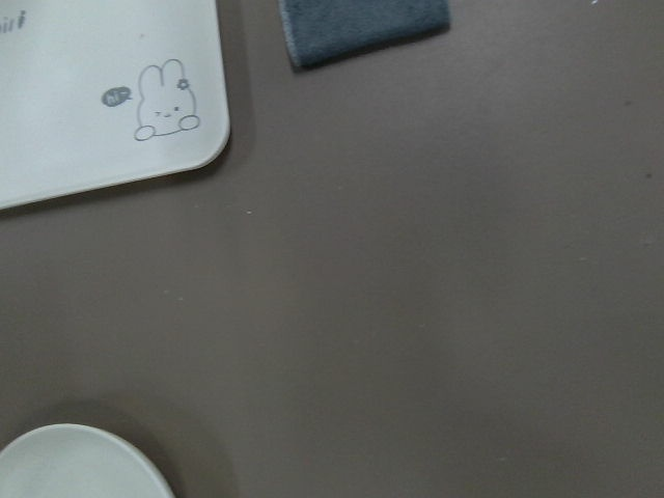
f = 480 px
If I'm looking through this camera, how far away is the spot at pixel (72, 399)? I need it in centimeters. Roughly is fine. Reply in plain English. Looking through the camera, the spot at pixel (72, 399) is about 40 centimeters away.
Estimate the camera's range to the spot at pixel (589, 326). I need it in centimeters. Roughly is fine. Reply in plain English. In camera coordinates, the spot at pixel (589, 326) has a depth of 32 centimeters.
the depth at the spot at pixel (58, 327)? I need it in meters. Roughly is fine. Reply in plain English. Measured from the camera, the spot at pixel (58, 327) is 0.41 meters away.
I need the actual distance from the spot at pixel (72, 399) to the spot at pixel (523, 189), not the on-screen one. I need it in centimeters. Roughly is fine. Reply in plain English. The actual distance between the spot at pixel (72, 399) and the spot at pixel (523, 189) is close to 40 centimeters.
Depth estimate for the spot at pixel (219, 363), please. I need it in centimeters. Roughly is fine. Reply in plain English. The distance between the lens and the spot at pixel (219, 363) is 38 centimeters.
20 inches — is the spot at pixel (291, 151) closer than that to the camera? yep
